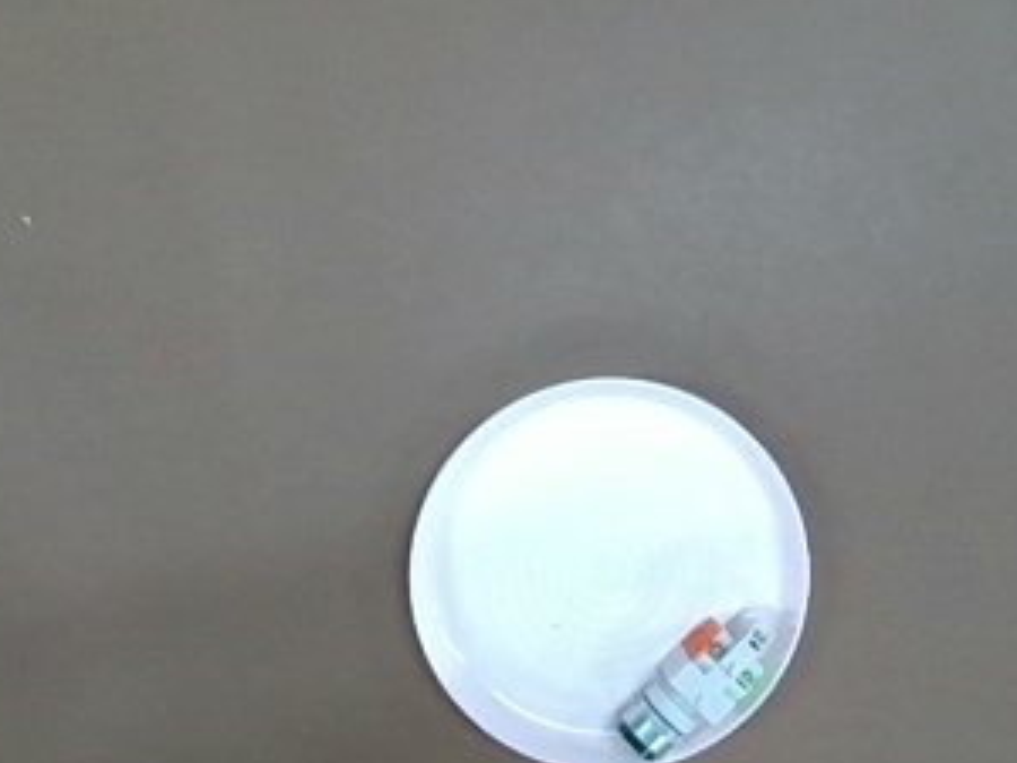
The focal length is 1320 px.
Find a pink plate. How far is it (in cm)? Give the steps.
Location: (561, 554)
Opposite edges: (469, 717), (752, 434)
Apparent size = √((752 − 469)² + (717 − 434)²) = 400 px
Real size ≈ 18.6 cm
Depth = focal length × real size ÷ apparent size = 1320 × 18.6 ÷ 400 = 61.4 cm
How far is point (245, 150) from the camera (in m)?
0.60
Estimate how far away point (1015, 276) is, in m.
0.60
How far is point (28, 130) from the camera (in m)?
0.60
